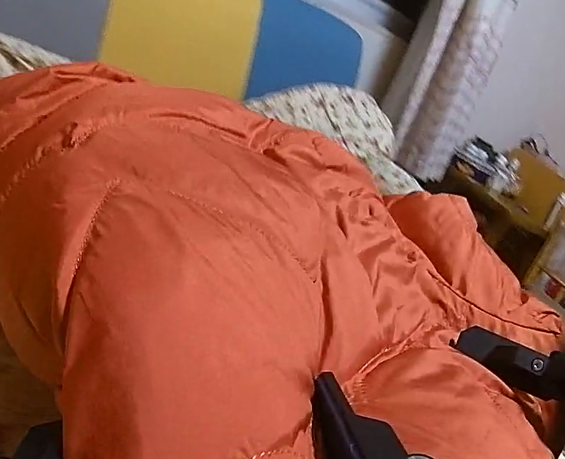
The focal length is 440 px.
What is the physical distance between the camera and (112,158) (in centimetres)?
12.8

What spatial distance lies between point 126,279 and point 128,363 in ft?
0.068

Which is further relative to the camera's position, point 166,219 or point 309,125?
point 309,125

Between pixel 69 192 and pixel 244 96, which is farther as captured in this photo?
pixel 244 96

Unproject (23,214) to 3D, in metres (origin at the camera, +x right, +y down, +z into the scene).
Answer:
(-0.077, -0.006, 0.116)

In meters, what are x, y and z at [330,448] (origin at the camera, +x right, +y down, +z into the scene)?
(0.012, 0.049, 0.091)

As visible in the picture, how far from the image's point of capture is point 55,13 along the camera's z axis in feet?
2.683

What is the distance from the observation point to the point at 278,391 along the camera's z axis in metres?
0.094

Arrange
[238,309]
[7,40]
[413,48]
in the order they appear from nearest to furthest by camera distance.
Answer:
[238,309]
[7,40]
[413,48]

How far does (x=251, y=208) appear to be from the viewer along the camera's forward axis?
0.449 ft

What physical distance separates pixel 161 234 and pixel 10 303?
5.8cm

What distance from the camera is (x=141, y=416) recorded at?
76 mm

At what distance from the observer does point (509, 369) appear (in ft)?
0.585

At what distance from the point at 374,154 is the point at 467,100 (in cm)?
63.1

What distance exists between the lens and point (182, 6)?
960 mm

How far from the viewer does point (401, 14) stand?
158.4cm

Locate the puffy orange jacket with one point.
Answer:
(210, 298)

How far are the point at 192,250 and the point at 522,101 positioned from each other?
2.329 meters
